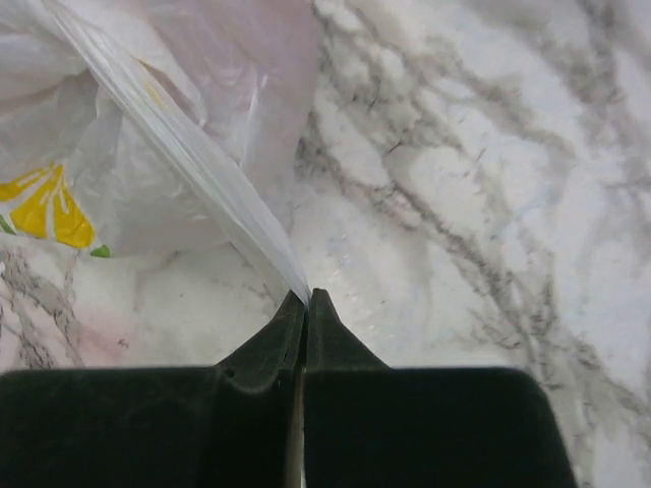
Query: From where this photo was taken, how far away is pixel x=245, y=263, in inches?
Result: 9.8 inches
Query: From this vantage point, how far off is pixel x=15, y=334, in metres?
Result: 0.231 metres
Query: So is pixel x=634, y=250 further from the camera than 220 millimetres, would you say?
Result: yes
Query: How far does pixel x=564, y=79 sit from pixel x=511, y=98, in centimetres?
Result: 4.4 centimetres
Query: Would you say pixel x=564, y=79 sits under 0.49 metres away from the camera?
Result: yes
